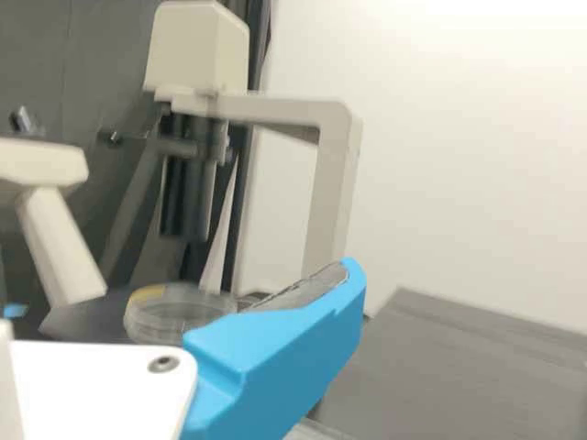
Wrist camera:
Need depth of the surface at (x=38, y=222) from the camera.
[A] 0.42 m
[B] 0.86 m
[C] 0.20 m
Answer:
A
Need depth of the surface at (x=394, y=357) from the camera.
[A] 0.97 m
[B] 0.65 m
[C] 1.43 m
[D] 0.44 m
Answer:
D
Need depth of the surface at (x=400, y=170) from the camera.
[A] 0.61 m
[B] 1.06 m
Answer:
B
Need depth of the surface at (x=542, y=284) from the camera.
[A] 0.95 m
[B] 1.75 m
Answer:
A
Need depth of the surface at (x=561, y=130) from the camera.
[A] 0.92 m
[B] 1.39 m
[C] 3.20 m
[D] 2.11 m
Answer:
A
